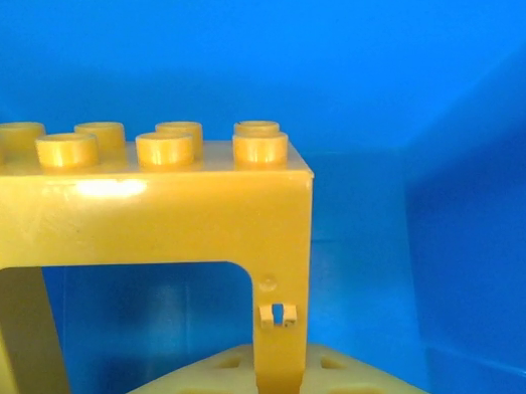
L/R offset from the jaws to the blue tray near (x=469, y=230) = Right by 6 centimetres.
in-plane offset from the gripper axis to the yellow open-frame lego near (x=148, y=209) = Left by 2 centimetres, up by 5 centimetres.
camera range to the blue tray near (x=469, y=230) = 12 centimetres.
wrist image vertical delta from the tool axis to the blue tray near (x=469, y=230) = Up by 2 centimetres.
